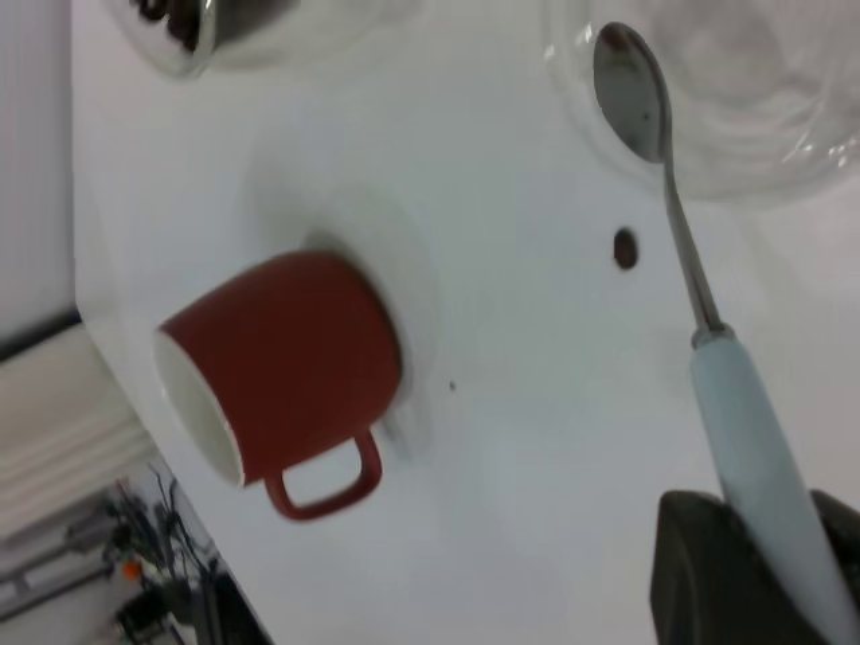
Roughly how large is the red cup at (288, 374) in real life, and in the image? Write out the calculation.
Real span ≈ 12.7 cm
Edges: (231, 279), (362, 498)
Span in pixels = √((362 − 231)² + (498 − 279)²) = 255 px
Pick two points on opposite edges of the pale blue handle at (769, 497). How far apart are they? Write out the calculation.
Real span ≈ 1.0 cm
Edges: (736, 511), (803, 484)
Span in pixels = √((803 − 736)² + (511 − 484)²) = 72 px
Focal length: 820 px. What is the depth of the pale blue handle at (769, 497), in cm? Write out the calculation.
Distance from the camera = focal length × real span ÷ span in pixels = 820 × 1.0 ÷ 72 = 11.4 cm
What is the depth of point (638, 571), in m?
0.31
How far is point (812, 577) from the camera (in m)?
0.11
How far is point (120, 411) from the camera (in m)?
1.00
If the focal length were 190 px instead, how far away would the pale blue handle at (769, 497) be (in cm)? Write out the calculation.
Distance from the camera = focal length × real span ÷ span in pixels = 190 × 1.0 ÷ 72 = 2.6 cm
